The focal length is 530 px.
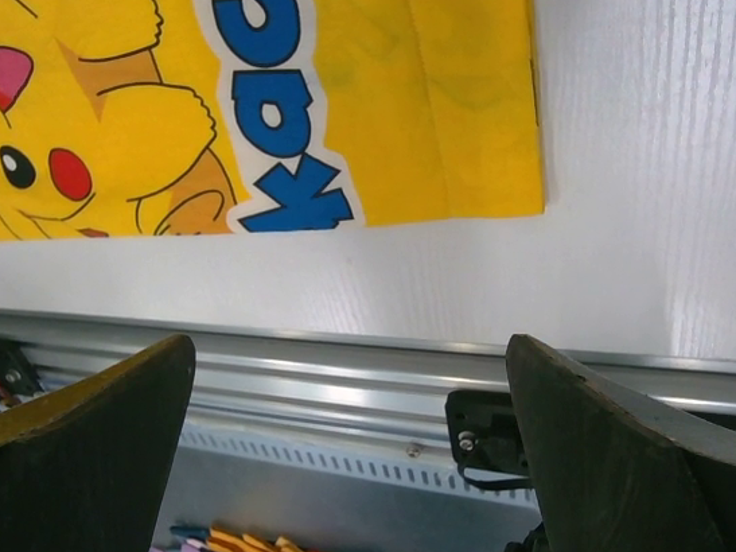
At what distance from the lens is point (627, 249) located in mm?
249

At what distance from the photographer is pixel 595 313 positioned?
276 millimetres

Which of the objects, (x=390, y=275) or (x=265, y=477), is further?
(x=265, y=477)

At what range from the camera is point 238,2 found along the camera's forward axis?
9.11 inches

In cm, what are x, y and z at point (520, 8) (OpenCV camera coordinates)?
(5.8, -10.2, 20.0)

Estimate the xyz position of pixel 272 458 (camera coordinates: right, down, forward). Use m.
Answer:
(-0.084, 0.161, 0.466)

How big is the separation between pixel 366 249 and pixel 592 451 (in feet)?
0.69

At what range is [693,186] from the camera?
0.22m

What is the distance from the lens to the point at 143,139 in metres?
0.30

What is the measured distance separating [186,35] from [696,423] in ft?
0.84

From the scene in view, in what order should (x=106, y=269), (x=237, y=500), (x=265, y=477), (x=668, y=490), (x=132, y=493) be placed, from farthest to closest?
(x=237, y=500)
(x=265, y=477)
(x=106, y=269)
(x=132, y=493)
(x=668, y=490)

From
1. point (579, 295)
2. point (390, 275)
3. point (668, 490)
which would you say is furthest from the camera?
point (390, 275)

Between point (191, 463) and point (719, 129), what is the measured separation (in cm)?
51.0

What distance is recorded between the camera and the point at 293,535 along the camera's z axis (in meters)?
0.54

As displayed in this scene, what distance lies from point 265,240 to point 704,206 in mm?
225

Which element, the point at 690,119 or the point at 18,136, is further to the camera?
the point at 18,136

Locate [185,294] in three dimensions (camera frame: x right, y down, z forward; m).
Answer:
(-0.130, 0.013, 0.372)

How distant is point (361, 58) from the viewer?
0.23 meters

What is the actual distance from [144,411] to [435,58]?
7.03 inches

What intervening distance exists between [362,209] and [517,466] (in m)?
0.21

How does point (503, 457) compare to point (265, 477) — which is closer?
point (503, 457)

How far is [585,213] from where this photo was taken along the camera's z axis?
245 millimetres

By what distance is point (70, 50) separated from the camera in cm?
27.3
